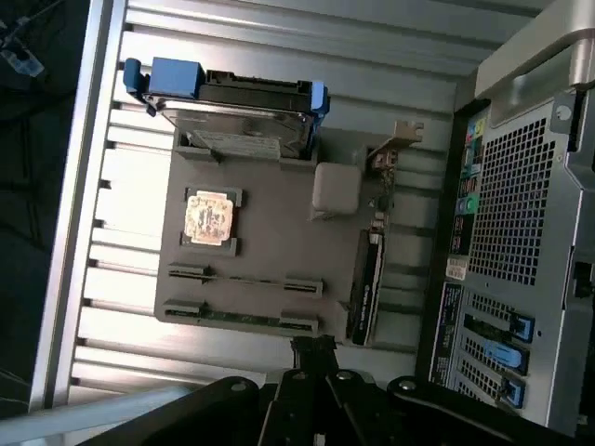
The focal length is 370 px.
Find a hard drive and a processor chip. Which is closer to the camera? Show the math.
Hard drive: at (230, 115), depth ≈ 21.8 cm
Processor chip: at (209, 209), depth ≈ 34.3 cm
Depths: 21.8 < 34.3
Answer: hard drive
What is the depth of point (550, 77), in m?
0.24
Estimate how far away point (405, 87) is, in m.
0.37
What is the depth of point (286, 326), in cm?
34.4
